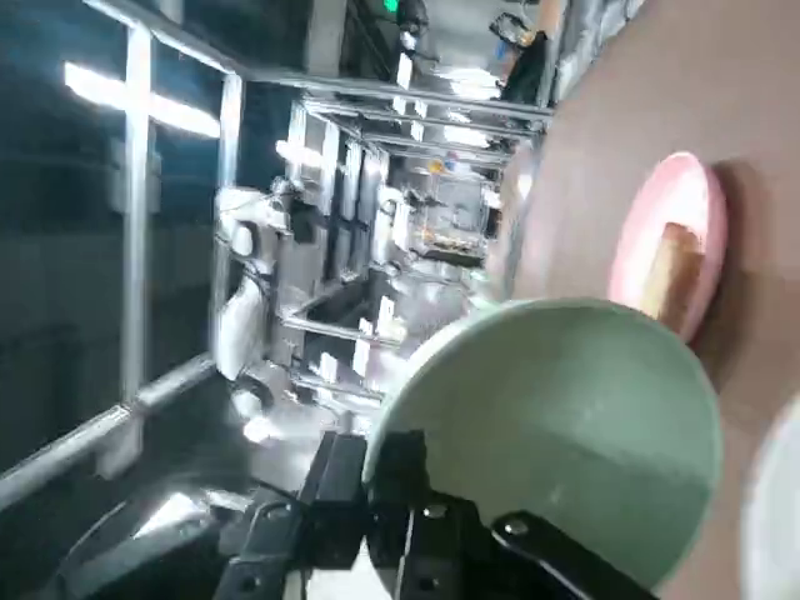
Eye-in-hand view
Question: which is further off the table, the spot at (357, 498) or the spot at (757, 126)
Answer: The spot at (357, 498).

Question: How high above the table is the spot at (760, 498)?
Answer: Approx. 2 centimeters.

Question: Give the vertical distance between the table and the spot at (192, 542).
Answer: Approx. 23 centimeters.

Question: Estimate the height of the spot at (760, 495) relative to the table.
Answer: Approx. 2 centimeters.

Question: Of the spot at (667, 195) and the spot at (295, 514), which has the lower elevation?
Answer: The spot at (667, 195).

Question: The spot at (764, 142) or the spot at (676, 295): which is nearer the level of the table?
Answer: The spot at (764, 142).

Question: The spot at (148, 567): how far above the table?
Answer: Approx. 24 centimeters.

